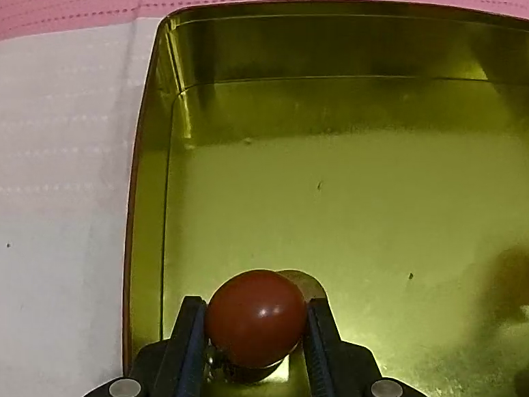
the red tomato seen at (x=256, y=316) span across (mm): 26
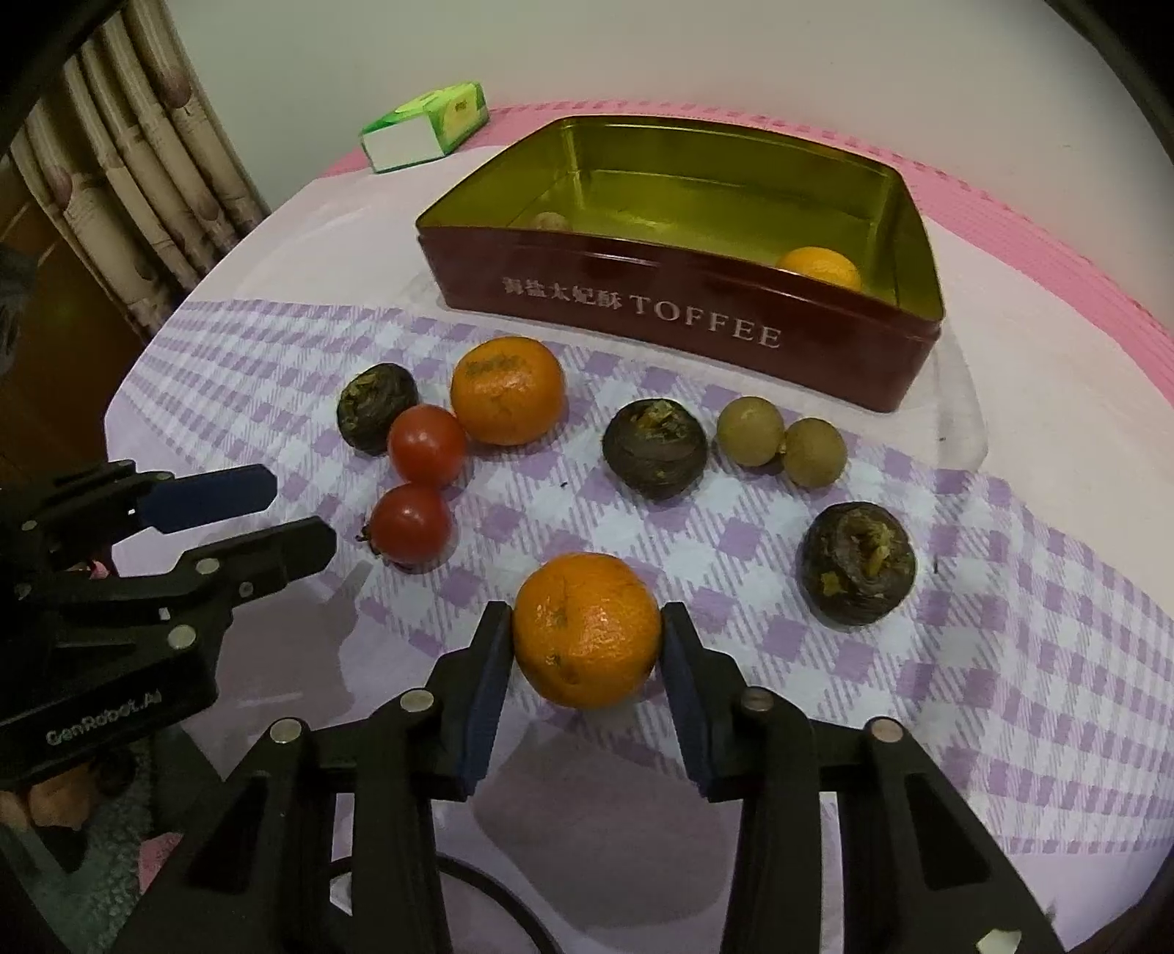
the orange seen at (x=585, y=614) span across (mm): 36
